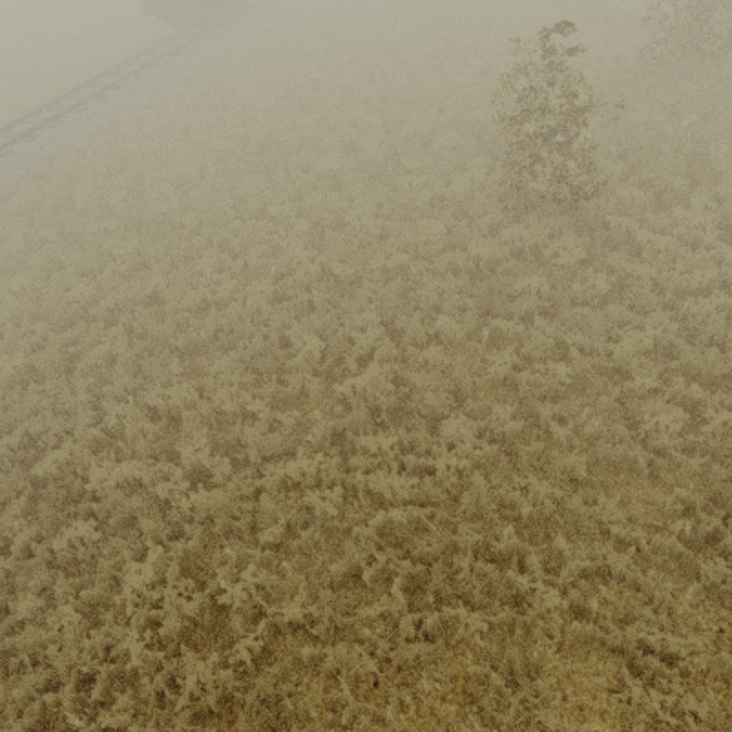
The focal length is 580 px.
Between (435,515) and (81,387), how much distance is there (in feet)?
20.6

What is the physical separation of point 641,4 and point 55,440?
1996cm

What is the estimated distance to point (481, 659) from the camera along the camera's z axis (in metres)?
6.89

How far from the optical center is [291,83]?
17528 millimetres

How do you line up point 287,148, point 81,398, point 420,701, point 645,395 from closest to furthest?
point 420,701 → point 645,395 → point 81,398 → point 287,148

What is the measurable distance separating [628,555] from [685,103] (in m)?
11.3

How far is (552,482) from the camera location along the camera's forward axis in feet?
25.1

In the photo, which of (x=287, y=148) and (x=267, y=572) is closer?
(x=267, y=572)

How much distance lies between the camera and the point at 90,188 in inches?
588

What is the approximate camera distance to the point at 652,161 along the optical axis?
11884 mm

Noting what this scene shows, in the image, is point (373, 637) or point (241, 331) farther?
point (241, 331)

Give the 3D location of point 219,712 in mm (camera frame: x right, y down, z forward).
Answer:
(-1626, 3660, 6766)

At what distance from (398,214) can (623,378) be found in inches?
222

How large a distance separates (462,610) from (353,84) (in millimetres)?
15144

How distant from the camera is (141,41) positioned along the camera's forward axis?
77.7 ft

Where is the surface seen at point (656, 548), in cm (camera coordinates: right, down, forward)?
(317, 195, 738)

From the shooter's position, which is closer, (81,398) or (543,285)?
(81,398)

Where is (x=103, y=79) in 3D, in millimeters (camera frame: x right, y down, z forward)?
(-10375, -11309, 20596)

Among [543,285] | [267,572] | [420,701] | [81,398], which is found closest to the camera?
[420,701]

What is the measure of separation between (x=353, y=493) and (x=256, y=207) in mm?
7401

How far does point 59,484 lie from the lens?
27.6 ft

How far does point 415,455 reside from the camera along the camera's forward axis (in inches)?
331

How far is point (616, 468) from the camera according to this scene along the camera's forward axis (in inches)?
322
